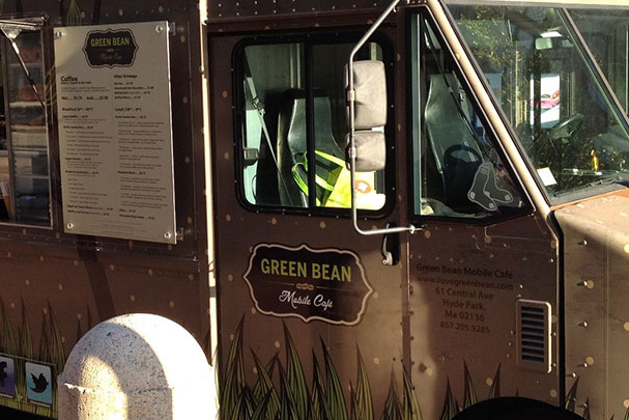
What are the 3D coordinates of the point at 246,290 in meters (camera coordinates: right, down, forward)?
(-0.33, 0.39, 5.94)

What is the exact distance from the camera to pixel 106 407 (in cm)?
487

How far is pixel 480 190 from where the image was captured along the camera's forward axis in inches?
206

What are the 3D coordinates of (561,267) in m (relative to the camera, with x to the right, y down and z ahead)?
(0.99, 0.23, 4.99)

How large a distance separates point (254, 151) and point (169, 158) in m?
0.48

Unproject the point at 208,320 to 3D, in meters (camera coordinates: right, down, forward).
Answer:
(-0.53, 0.55, 6.06)

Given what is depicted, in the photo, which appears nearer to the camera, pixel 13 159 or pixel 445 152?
pixel 445 152

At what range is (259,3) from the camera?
5.75 m

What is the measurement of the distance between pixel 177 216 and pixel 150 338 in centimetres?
125

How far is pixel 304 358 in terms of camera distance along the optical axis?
578 cm

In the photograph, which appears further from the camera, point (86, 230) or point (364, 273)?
point (86, 230)

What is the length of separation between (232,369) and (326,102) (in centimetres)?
142

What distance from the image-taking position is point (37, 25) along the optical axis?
665 cm

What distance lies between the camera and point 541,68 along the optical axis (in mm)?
5660

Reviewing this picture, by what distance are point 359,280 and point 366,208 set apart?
1.07 ft

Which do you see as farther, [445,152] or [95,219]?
[95,219]

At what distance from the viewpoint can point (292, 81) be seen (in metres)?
5.76

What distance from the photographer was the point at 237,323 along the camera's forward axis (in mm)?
5998

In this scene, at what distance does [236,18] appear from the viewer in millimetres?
5821

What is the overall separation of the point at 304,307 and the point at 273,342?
260 mm

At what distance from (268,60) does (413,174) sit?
96 centimetres
